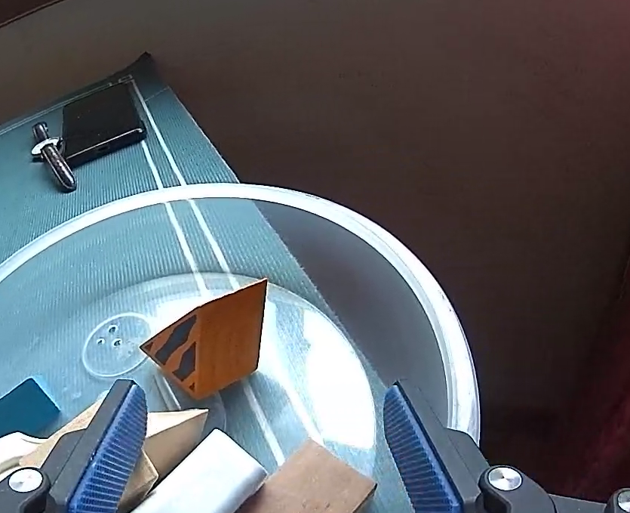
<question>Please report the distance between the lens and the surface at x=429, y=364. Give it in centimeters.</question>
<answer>14.4 cm</answer>
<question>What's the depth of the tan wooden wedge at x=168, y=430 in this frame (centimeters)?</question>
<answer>12.7 cm</answer>
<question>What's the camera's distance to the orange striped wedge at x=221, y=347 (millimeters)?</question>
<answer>156 mm</answer>
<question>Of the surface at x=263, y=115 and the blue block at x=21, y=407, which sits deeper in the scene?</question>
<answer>the surface at x=263, y=115</answer>
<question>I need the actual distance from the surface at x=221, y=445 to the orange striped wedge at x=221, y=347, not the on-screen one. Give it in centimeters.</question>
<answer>4.1 cm</answer>
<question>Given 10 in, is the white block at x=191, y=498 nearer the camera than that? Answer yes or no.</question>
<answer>yes</answer>
